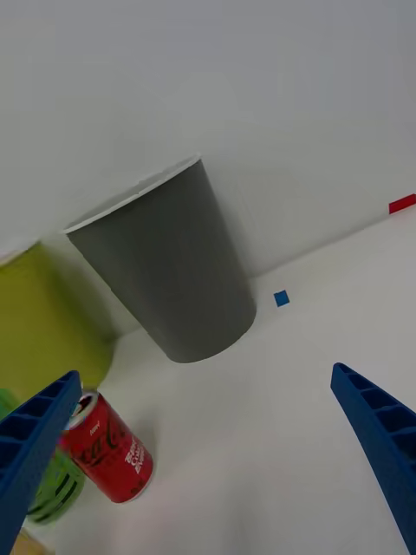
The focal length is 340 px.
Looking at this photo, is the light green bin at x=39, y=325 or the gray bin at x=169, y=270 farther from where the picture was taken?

As for the light green bin at x=39, y=325 and the gray bin at x=169, y=270, the farther away is the light green bin.

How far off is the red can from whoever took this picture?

Relative to the camera, the red can sits at a depth of 28.6cm.

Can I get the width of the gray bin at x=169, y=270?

The real-world width of the gray bin at x=169, y=270 is close to 16.6cm.

